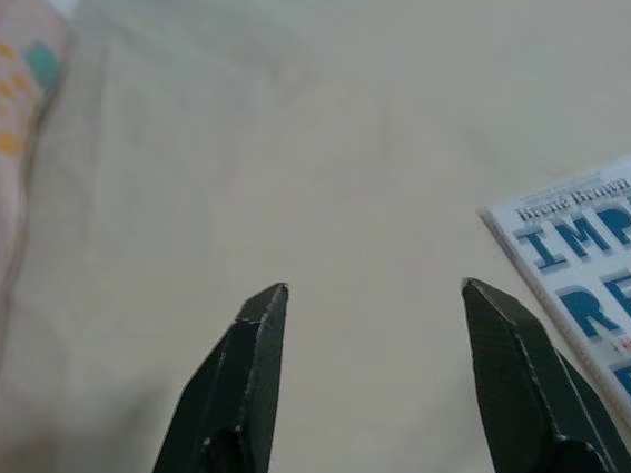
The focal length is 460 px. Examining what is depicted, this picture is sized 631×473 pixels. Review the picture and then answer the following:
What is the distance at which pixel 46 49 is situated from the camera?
40.3cm

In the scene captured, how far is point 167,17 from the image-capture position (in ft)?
1.818

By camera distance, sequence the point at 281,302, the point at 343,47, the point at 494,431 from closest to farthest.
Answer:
the point at 494,431
the point at 281,302
the point at 343,47

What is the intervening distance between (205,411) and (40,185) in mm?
378

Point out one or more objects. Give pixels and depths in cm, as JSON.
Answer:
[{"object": "book", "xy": [592, 295], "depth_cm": 32.4}]

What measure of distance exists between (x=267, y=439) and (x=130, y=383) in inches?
8.80

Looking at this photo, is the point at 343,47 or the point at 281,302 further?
the point at 343,47

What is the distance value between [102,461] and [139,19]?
1.634ft

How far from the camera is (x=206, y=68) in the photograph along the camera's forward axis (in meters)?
0.497

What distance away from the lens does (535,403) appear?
7.1 centimetres

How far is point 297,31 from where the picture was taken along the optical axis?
55.3 centimetres

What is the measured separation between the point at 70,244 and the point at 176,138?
0.139 m

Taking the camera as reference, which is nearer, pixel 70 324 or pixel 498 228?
pixel 70 324

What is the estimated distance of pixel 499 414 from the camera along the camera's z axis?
0.275ft

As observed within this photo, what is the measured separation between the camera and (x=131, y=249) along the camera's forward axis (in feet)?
1.122

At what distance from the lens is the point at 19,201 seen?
30.6 cm

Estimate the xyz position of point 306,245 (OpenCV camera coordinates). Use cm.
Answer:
(-0.7, 0.7, 35.6)

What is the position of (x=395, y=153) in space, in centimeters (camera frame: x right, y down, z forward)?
(7.6, -7.9, 43.0)
